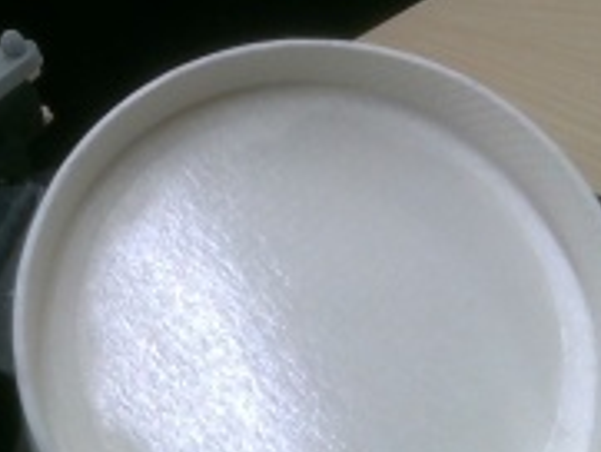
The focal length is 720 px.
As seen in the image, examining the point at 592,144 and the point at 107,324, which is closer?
the point at 107,324

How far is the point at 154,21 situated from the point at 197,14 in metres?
0.048

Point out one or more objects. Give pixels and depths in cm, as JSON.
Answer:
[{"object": "recessed base disc", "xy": [327, 314], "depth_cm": 7.8}]

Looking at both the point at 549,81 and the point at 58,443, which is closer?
the point at 58,443

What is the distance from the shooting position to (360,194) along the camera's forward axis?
83mm

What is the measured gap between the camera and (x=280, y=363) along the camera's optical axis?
7.6cm

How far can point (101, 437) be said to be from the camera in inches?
2.74

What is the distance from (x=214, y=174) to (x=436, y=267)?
2.7 cm

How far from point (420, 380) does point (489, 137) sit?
28 mm

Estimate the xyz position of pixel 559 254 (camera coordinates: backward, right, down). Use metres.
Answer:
(-0.081, 0.028, 0.003)

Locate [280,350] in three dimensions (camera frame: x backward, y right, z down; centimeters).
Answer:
(-7.7, -0.2, 1.3)

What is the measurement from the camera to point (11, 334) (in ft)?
0.227

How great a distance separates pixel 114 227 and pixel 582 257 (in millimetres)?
50

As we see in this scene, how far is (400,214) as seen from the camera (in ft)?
0.272

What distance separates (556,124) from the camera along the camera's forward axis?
0.383 meters

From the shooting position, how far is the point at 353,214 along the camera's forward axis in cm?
8.2

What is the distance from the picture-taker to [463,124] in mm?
84
